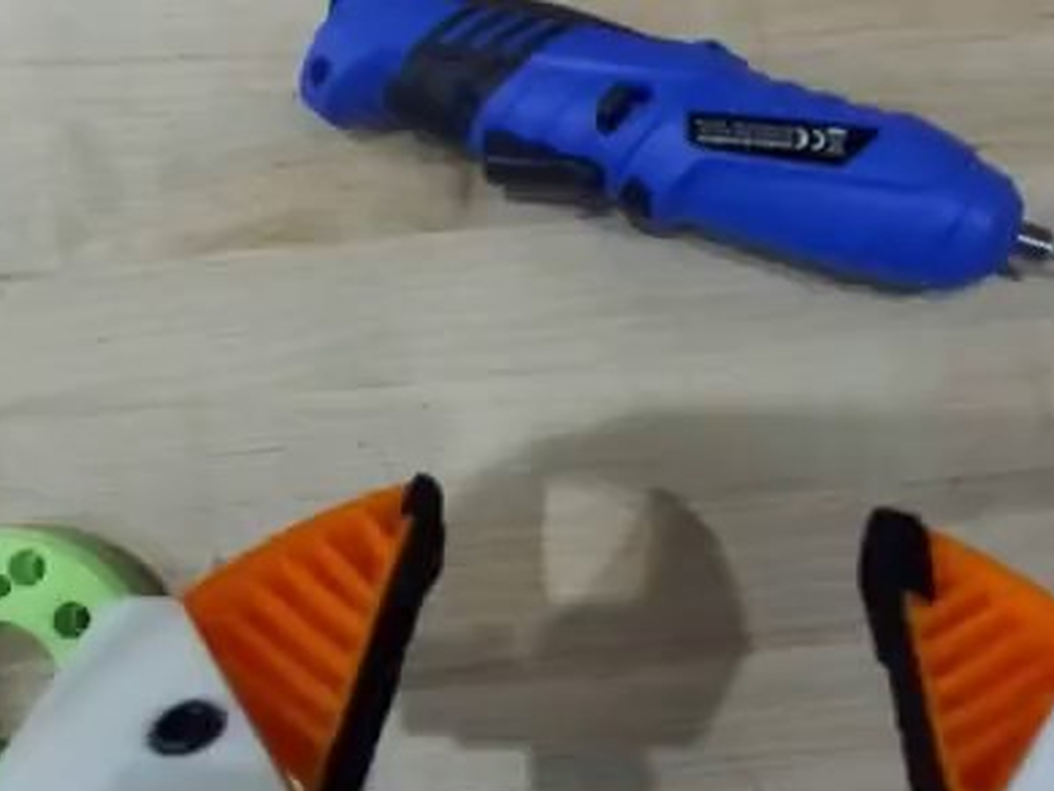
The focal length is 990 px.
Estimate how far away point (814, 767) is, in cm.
29.3
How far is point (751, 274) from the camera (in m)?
0.304
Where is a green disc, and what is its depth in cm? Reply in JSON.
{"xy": [31, 581], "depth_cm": 27.3}
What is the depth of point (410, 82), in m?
0.274
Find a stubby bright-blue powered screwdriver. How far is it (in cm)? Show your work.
Pixel: (602, 112)
Edge pixels: (311, 44), (1024, 220)
Size in the image = √((1024 − 311)² + (220 − 44)²) = 734 px
True size ≈ 20.1 cm
Distance = focal length × true size / size in the image = 990 × 20.1 / 734 = 27.1 cm
